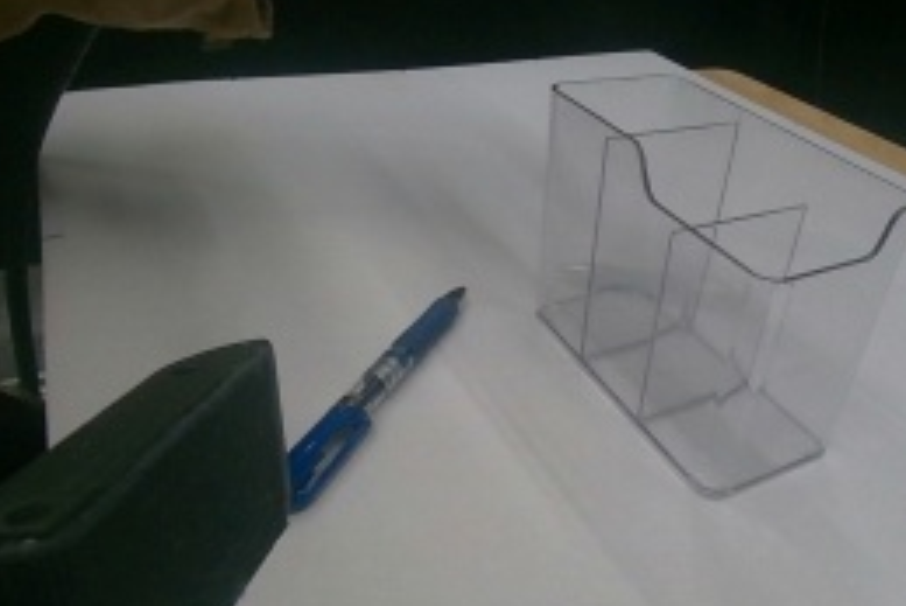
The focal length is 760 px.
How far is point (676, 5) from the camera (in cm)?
128.6
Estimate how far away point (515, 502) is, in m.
0.25
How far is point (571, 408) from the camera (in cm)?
28.7
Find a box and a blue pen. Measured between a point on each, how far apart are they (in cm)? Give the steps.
Box: pixel (711, 267), depth ≈ 22.5 cm
Blue pen: pixel (320, 453), depth ≈ 24.4 cm
Difference across the image ≈ 13.5 cm
Depth difference = 24.4 − 22.5 = 1.9 cm
Straight-line distance = √(difference across the image² + depth difference²) = √(13.5² + 1.9²) = 13.6 cm
